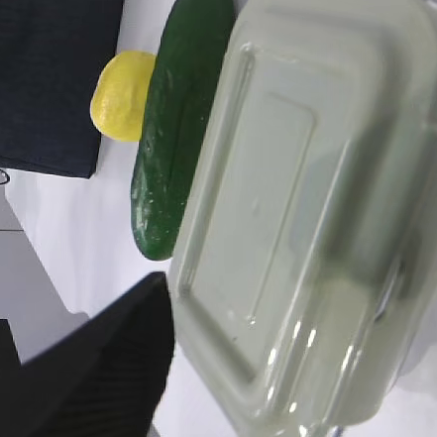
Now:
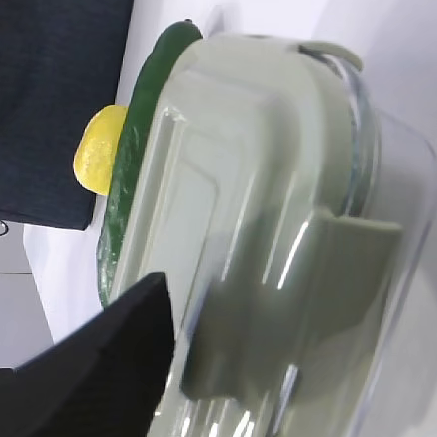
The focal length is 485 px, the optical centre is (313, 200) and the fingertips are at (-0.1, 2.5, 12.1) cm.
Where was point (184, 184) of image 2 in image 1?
[271, 115]
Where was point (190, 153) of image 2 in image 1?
[278, 85]
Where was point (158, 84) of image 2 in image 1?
[190, 28]
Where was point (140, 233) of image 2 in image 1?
[217, 165]
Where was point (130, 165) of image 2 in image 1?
[164, 108]
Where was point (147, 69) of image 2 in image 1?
[176, 13]
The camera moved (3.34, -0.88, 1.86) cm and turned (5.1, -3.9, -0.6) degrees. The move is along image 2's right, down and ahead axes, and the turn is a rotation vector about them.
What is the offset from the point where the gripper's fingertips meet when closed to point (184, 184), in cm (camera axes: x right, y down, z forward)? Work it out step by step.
In image 1: (271, 115)
Lens distortion: small
Without the rotation = (271, 115) rotated by (-5.1, 3.9, 0.6) degrees = (305, 159)
Disparity in x = 305 - 184 = 121 px
Pixels from centre = 305 - 313 = -8 px
Depth = (focal length * move right - pixels from centre * move ahead) / disparity = (485 * 3.34 - (-8) * 1.86) / 121 = (1619.9 - (-14.88)) / 121 = 1634.78 / 121 = 13.5 cm
Right of the camera = (x - centre x) * depth / focal length = (184 - 313) * 13.5 / 485 = -3.6 cm
Down from the camera = (y - centre y) * depth / focal length = (184 - 200) * 13.5 / 485 = -0.4 cm
Offset = (right, down, depth) - fingertips = (-3.6, -0.4, 13.5) - (-0.1, 2.5, 12.1) = (-3.5, -2.9, 1.4) cm
If I closed now, would that point be between the fingertips? no
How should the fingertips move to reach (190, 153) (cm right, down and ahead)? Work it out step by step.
In image 1: (278, 85)
Lens distortion: small
Without the rotation = (278, 85) rotated by (-5.1, 3.9, 0.6) degrees = (312, 130)
Disparity in x = 312 - 190 = 122 px
Pixels from centre = 312 - 313 = -1 px
Depth = (focal length * move right - pixels from centre * move ahead) / disparity = (485 * 3.34 - (-1) * 1.86) / 122 = (1619.9 - (-1.86)) / 122 = 1621.76 / 122 = 13.3 cm
Right of the camera = (x - centre x) * depth / focal length = (190 - 313) * 13.3 / 485 = -3.4 cm
Down from the camera = (y - centre y) * depth / focal length = (153 - 200) * 13.3 / 485 = -1.3 cm
Offset = (right, down, depth) - fingertips = (-3.4, -1.3, 13.3) - (-0.1, 2.5, 12.1) = (-3.3, -3.8, 1.2) cm
If I closed now, would that point be between the fingertips? no
